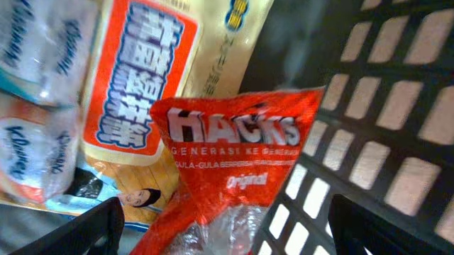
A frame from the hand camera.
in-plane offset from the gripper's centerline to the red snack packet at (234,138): 0.004m right, 0.012m up
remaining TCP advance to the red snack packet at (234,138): 0.039m
